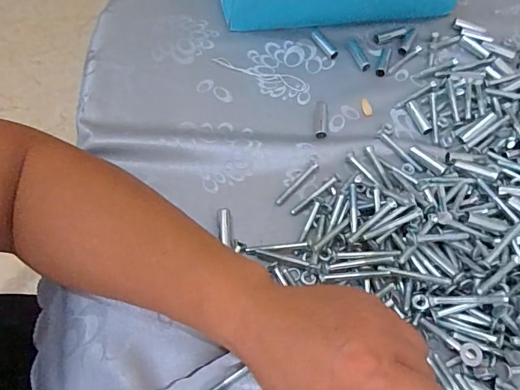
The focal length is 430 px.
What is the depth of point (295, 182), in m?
0.393
